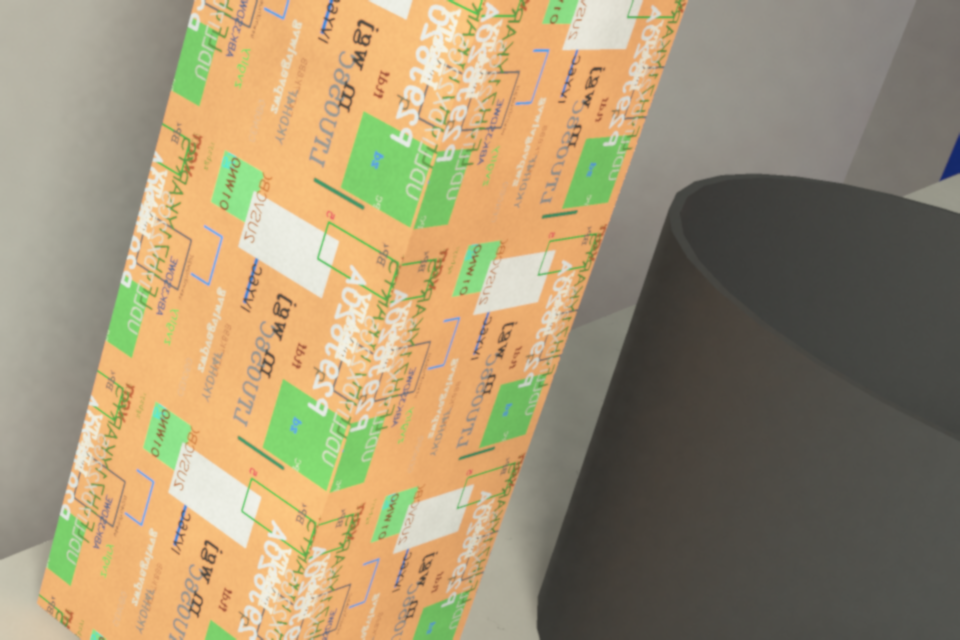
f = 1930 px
Operator: What's the z-distance of point (564, 627) from the camera? I need it in centimeters.
Robot: Point (564, 627) sits 48.7 centimeters from the camera.
Operator: Straight-line distance, point (237, 292) to point (564, 627)? I need it in centimeters.
Robot: The distance separating point (237, 292) and point (564, 627) is roughly 14.1 centimeters.
Operator: Tell me the distance between point (678, 551) and point (858, 446). I need it in centimeters.
Robot: A string stretched from point (678, 551) to point (858, 446) would measure 5.7 centimeters.
